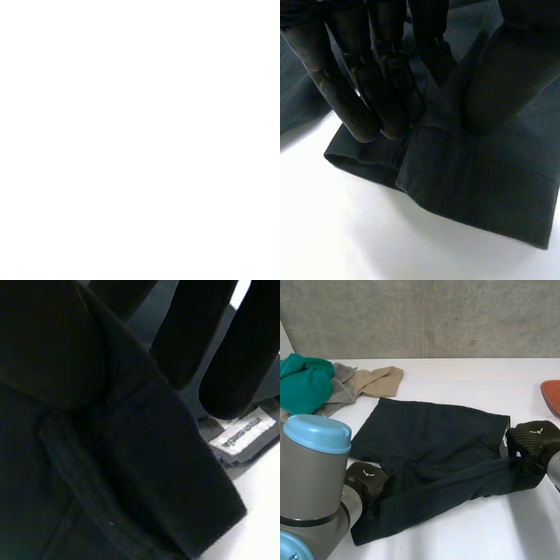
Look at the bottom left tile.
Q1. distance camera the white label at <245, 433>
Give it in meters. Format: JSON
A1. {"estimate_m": 0.293}

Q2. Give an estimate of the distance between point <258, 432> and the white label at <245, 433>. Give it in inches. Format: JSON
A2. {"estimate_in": 0.4}

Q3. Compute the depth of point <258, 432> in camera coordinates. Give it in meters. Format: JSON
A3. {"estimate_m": 0.299}

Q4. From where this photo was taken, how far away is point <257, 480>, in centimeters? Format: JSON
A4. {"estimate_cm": 27.2}

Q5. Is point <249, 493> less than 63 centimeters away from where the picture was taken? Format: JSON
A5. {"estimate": true}

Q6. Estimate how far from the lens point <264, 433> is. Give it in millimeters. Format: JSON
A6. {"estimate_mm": 300}

